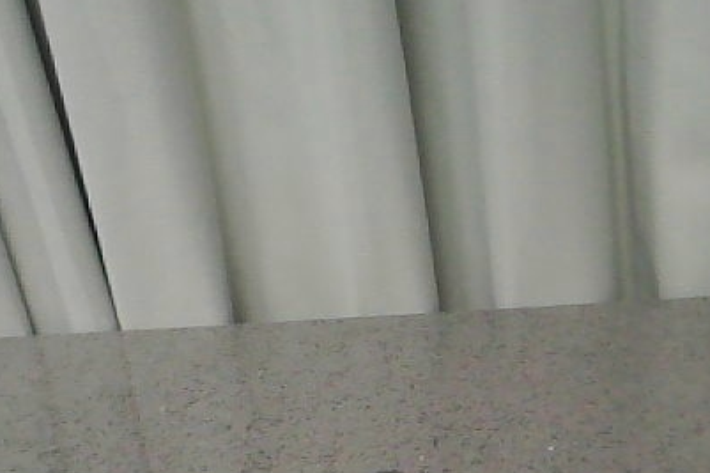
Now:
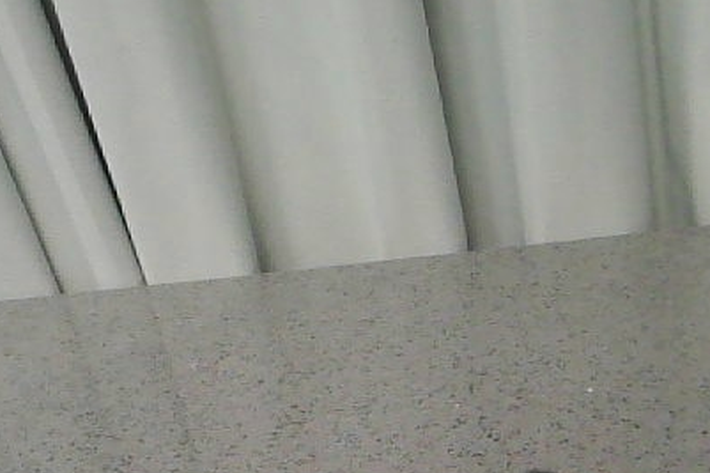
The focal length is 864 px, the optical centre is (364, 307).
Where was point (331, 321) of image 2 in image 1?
[302, 372]
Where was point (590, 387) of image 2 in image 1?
[551, 445]
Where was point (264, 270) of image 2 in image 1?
[239, 321]
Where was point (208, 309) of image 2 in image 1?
[180, 355]
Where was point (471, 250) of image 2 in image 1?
[442, 311]
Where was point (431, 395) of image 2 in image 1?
[395, 447]
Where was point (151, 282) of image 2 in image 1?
[125, 328]
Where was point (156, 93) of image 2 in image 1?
[144, 143]
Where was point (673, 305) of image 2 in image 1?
[634, 372]
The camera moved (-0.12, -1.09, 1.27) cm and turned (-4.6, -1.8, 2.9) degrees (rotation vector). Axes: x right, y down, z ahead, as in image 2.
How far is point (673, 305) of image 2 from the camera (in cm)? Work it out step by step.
In image 1: (634, 372)
Lens distortion: small
With the camera's turn undone = (634, 372) rotated by (4.6, 1.8, -2.9) degrees = (665, 288)
Parallax in y = 288 - 305 = -17 px
Pixels from centre = 288 - 307 = -19 px
Depth = (focal length · move down - pixels from centre · move ahead) / parallax = (864 · (-1.09) - (-19) · 1.27) / (-17) = (-941.76 - (-24.13)) / (-17) = -917.63 / (-17) = 54.0 cm
